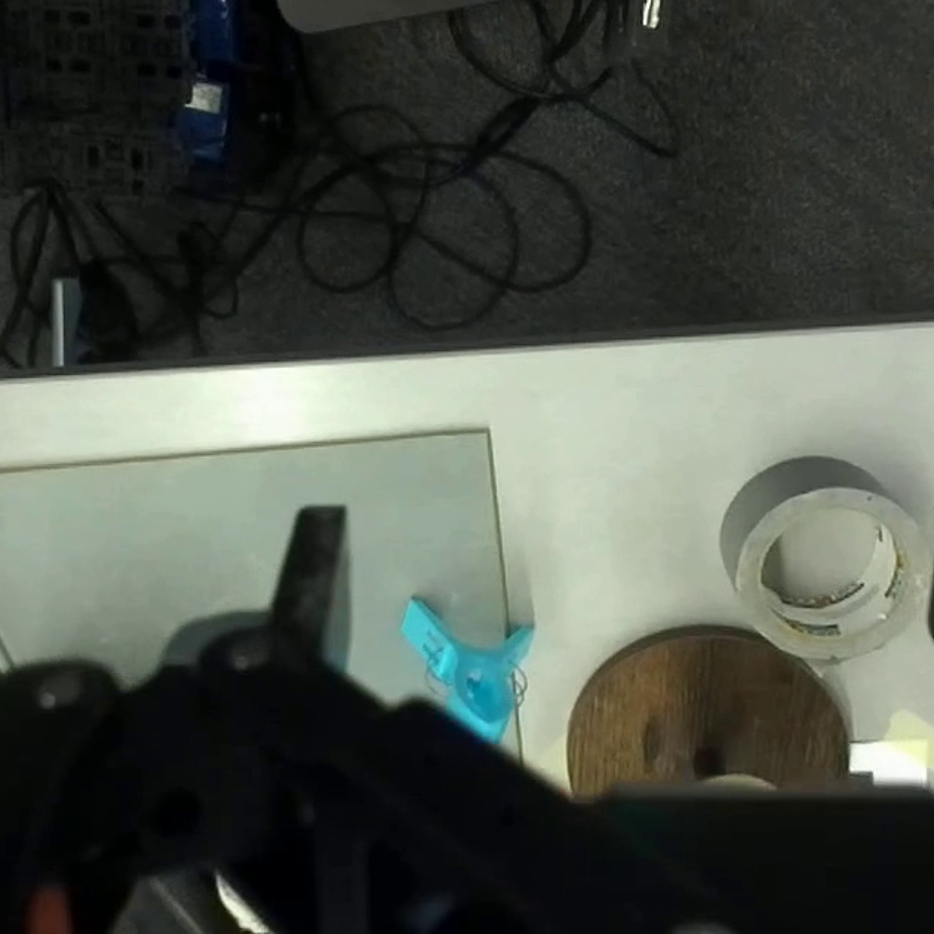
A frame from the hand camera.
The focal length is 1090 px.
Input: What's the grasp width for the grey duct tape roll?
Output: approximately 0.101 m
